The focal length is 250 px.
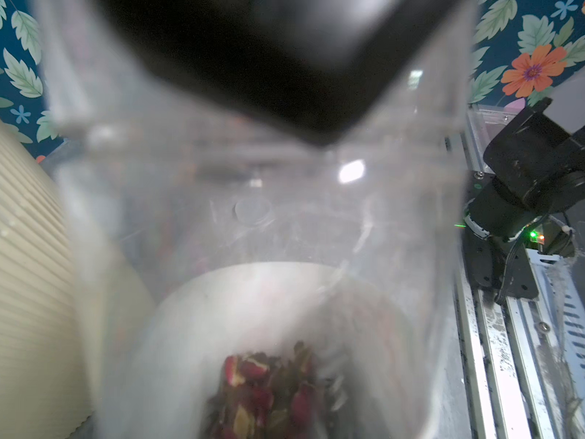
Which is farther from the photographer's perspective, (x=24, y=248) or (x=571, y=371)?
(x=571, y=371)

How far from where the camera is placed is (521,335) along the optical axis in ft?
0.932

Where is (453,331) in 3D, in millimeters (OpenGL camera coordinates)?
(185, -122, -288)

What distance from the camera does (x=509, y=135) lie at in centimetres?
26.7

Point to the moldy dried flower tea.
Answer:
(267,392)

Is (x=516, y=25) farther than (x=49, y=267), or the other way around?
(x=516, y=25)

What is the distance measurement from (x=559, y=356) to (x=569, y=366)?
0.034ft

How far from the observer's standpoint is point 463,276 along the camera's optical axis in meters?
0.323

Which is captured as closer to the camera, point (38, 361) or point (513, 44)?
point (38, 361)

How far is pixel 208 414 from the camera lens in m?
0.192

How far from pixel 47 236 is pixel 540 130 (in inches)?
17.01

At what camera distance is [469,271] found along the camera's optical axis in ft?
1.054

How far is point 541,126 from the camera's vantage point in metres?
0.246

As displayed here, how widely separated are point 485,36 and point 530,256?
396mm

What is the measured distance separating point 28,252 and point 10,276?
0.018 m

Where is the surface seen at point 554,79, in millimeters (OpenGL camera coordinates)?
(508, 254, -498)

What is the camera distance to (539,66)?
48.9 centimetres

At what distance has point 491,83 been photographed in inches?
20.61
